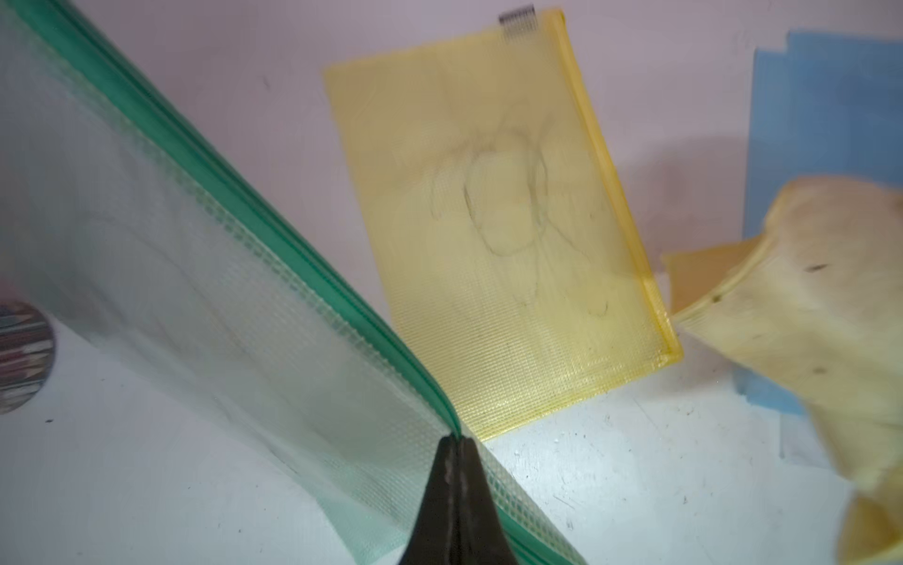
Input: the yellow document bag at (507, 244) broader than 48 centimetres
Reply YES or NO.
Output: NO
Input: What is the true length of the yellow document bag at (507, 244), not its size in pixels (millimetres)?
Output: about 351 millimetres
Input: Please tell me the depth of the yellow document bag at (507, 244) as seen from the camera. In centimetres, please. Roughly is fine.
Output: about 30 centimetres
